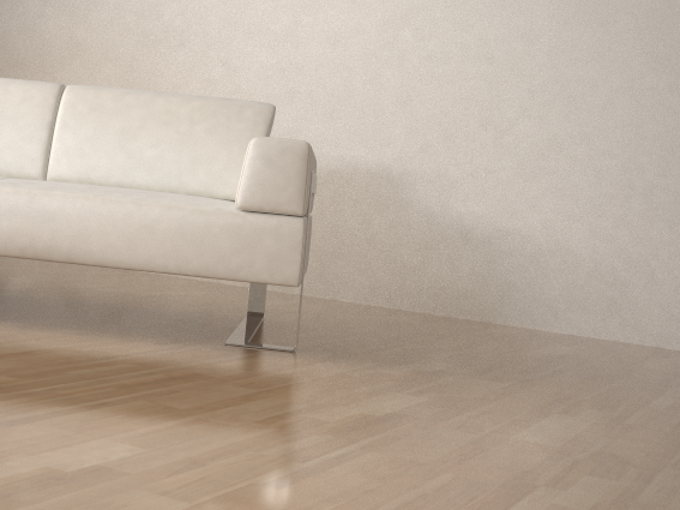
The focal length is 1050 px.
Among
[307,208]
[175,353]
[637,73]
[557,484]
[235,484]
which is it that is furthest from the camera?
[637,73]

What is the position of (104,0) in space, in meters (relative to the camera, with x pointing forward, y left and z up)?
(5.27, 1.22, 1.31)

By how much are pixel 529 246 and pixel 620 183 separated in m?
0.44

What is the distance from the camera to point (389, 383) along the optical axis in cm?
263

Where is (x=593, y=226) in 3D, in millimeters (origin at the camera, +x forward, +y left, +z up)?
(4264, -991, 123)

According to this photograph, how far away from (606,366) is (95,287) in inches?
76.6

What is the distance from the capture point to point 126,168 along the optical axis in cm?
341

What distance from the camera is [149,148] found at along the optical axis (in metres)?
3.42

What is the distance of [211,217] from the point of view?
282 centimetres

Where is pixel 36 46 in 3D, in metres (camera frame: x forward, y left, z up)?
(5.46, 1.63, 1.11)

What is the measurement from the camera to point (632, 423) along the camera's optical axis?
2.47 metres

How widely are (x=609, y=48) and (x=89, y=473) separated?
3245mm

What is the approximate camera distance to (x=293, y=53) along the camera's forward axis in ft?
15.8

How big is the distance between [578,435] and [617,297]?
6.80 ft

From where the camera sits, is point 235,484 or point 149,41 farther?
point 149,41

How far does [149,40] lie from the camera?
5151 millimetres

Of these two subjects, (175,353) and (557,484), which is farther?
(175,353)

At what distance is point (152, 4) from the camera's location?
5.14m

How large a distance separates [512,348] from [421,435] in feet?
5.28

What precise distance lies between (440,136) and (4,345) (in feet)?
7.99

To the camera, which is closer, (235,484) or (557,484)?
(235,484)

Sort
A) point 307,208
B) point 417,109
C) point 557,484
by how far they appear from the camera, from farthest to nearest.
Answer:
1. point 417,109
2. point 307,208
3. point 557,484

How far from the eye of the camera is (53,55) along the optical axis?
5.41 metres
